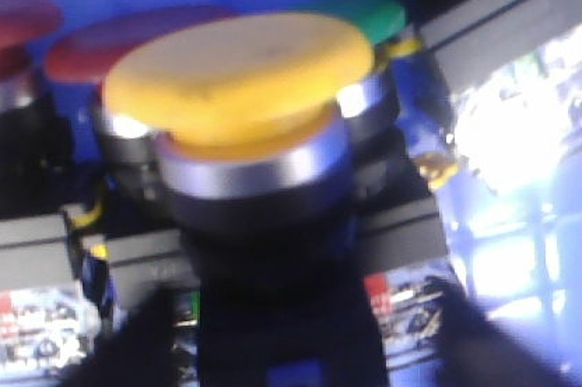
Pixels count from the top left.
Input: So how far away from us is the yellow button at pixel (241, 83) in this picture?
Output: It's roughly 8.6 cm from the lens.
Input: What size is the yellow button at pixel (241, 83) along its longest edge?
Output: 3.6 cm end to end.
